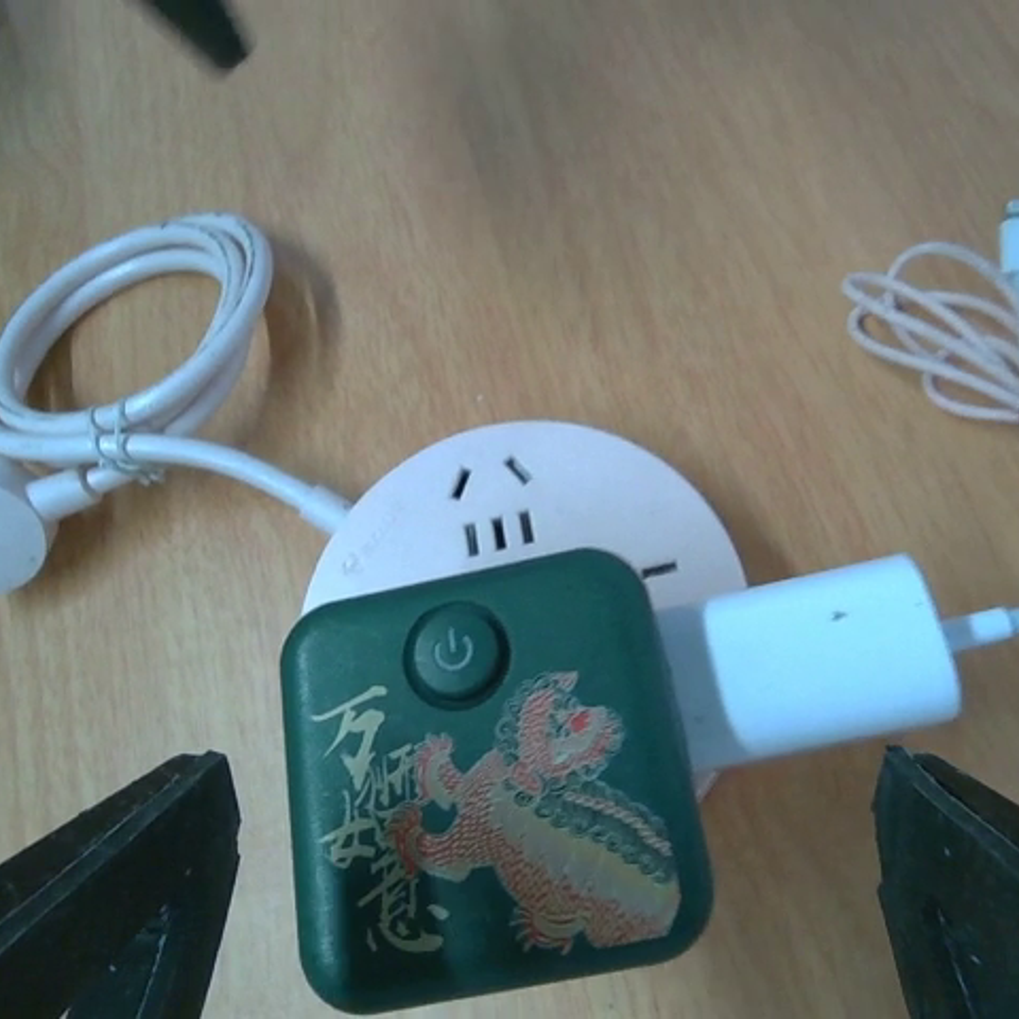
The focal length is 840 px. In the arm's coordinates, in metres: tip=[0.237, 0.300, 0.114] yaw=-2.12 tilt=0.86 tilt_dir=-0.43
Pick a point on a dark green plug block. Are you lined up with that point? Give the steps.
Dark green plug block: pixel (495, 822)
Where the gripper would land if lowered straight down: (569, 806)
Gap right in the image ≈ -0.010 m
Gap up in the image ≈ -0.003 m
Image right, in the arm's axes = (cos(yaw), sin(yaw)) = (cos(-2.12), sin(-2.12)) = (-0.522, -0.853)
Image up, in the arm's axes = (-sin(yaw), cos(yaw)) = (0.853, -0.522)
Move = gap right · image right + gap up · image up = -0.010 · (-0.522, -0.853) + (-0.003) · (0.853, -0.522) = (0.003, 0.010) m
Target = tip + move = (0.237, 0.300) + (0.003, 0.010) = (0.240, 0.310) m
Length of the move = √(0.003² + 0.010²) = 0.010 m
Lined up (within 0.02 m)? 0.010 < 0.02, so yes
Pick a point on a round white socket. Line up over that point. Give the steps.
Round white socket: pixel (519, 489)
Where the gripper would land if lowered straight down: (569, 806)
Gap right in the image ≈ -0.019 m
Gap up in the image ≈ 0.072 m
Image right, in the arm's axes = (cos(yaw), sin(yaw)) = (cos(-2.12), sin(-2.12)) = (-0.522, -0.853)
Image up, in the arm's axes = (-sin(yaw), cos(yaw)) = (0.853, -0.522)
Move = gap right · image right + gap up · image up = -0.019 · (-0.522, -0.853) + 0.072 · (0.853, -0.522) = (0.071, -0.021) m
Target = tip + move = (0.237, 0.300) + (0.071, -0.021) = (0.308, 0.279) m
Length of the move = √(0.071² + (-0.021)²) = 0.074 m
Lined up before moving (within 0.02 m)? 0.074 ≥ 0.02, so no
